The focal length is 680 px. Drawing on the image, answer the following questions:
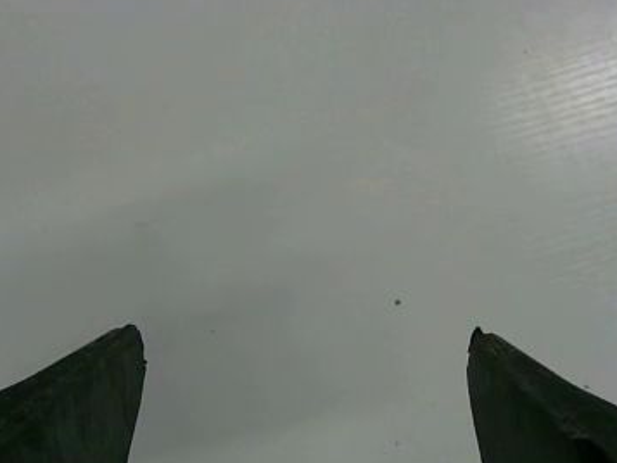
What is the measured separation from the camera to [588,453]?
0.080 m

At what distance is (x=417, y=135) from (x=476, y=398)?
22.1cm

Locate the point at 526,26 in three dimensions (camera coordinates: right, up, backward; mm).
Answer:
(106, 99, -329)

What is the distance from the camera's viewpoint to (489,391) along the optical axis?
0.129 m

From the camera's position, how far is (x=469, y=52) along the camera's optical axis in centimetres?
33.5

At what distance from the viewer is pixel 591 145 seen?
330 millimetres

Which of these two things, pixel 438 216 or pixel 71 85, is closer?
pixel 438 216

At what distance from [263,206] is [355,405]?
0.389ft

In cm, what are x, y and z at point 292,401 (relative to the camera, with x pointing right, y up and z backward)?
(-0.8, -9.4, -37.1)

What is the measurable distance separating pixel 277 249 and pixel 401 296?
0.070m

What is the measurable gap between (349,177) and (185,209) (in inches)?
3.56

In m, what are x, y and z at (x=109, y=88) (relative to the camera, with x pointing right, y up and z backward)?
(-0.106, 0.076, -0.368)

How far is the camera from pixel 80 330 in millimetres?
387

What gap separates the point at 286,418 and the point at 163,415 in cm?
7.1

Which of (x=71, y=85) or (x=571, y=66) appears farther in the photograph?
(x=71, y=85)

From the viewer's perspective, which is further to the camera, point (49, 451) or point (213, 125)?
point (213, 125)

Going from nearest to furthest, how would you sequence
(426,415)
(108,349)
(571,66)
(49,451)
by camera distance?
(49,451)
(108,349)
(571,66)
(426,415)

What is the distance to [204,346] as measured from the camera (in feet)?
1.233

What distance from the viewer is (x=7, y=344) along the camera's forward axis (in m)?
0.396

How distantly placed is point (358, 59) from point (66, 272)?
19.9 cm

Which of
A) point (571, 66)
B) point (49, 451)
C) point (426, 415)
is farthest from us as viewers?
point (426, 415)

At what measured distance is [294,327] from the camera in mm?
366

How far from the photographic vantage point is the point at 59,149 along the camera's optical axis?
1.236 ft
